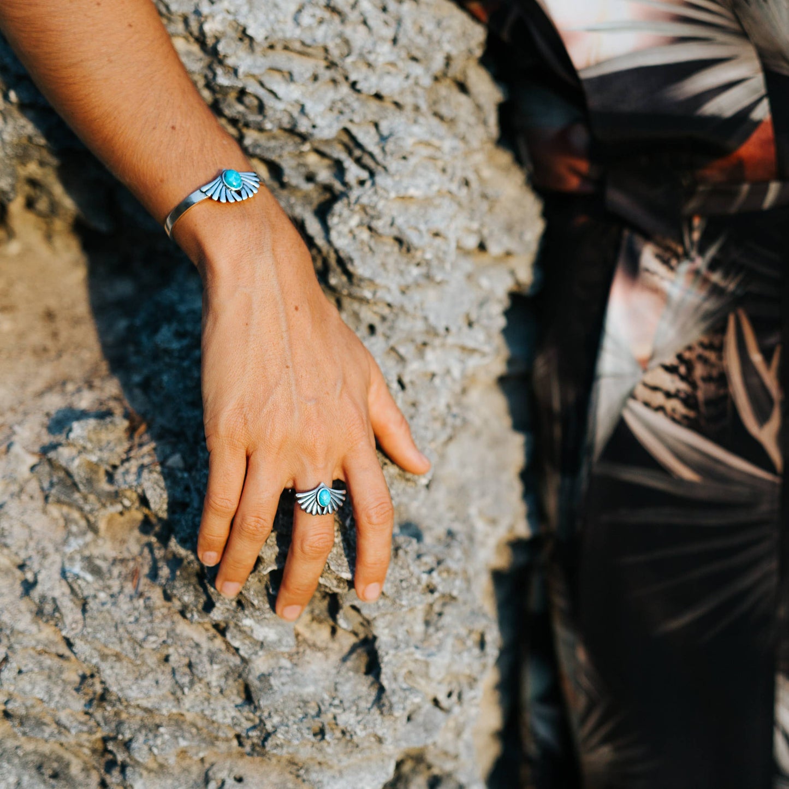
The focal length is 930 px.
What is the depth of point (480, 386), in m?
0.59
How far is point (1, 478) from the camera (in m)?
0.49
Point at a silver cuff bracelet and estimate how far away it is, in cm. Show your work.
Position in the image: (218, 193)
Endpoints: (164, 220), (256, 175)
Size in pixels = √((256 - 164)² + (220 - 175)²) = 102 px
Physical size ≈ 4.9 cm
Distance from the camera = focal length · physical size / size in pixels = 930 · 4.9 / 102 = 44.7 cm
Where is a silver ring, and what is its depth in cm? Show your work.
Position in the image: (321, 500)
Endpoints: (298, 502), (344, 498)
Size in pixels = √((344 - 298)² + (502 - 498)²) = 46 px
Physical size ≈ 2.1 cm
Distance from the camera = focal length · physical size / size in pixels = 930 · 2.1 / 46 = 42.5 cm
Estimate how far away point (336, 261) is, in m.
0.51
